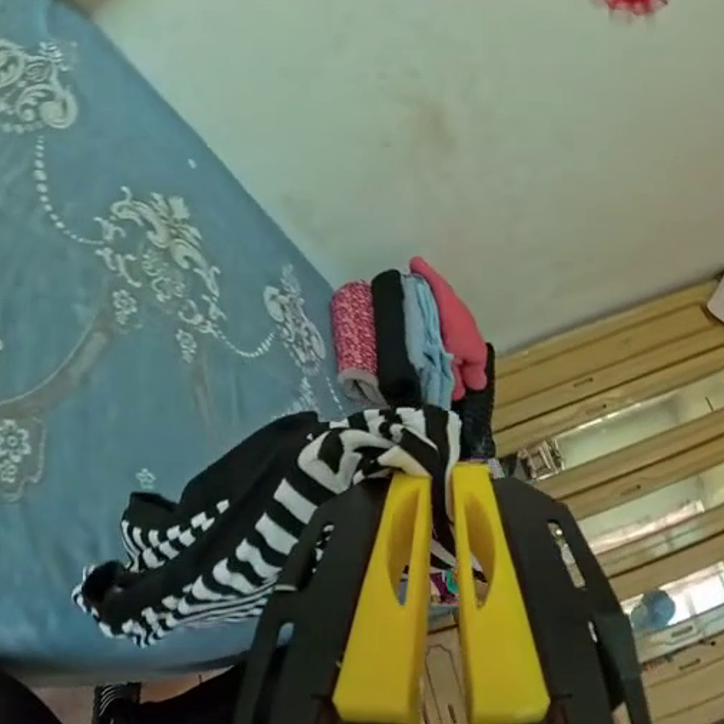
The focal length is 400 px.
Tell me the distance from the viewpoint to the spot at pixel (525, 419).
About 144.0 centimeters from the camera.

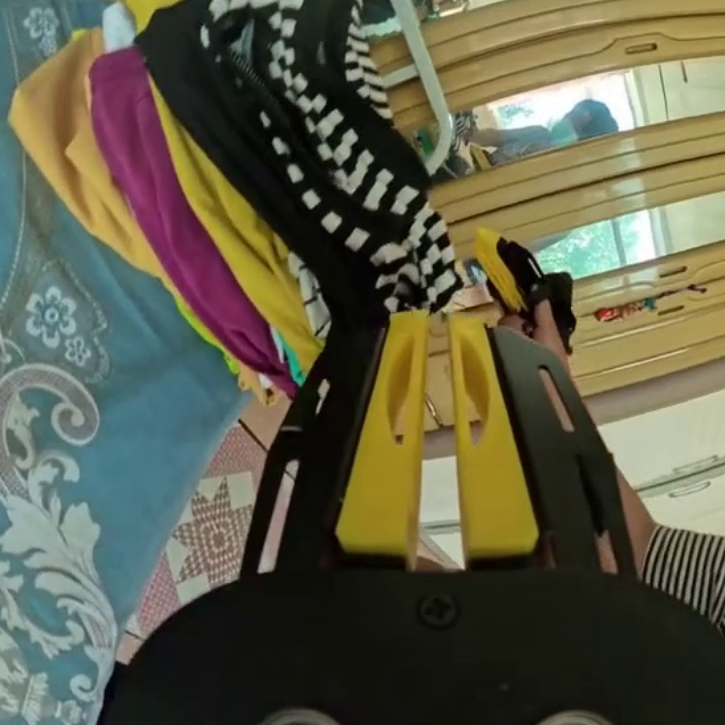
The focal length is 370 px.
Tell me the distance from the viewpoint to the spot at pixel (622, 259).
About 76.1 centimeters from the camera.

